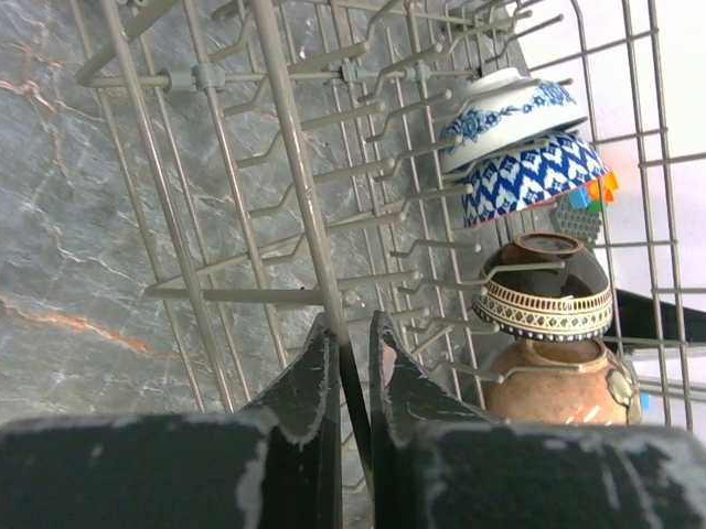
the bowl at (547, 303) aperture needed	9cm
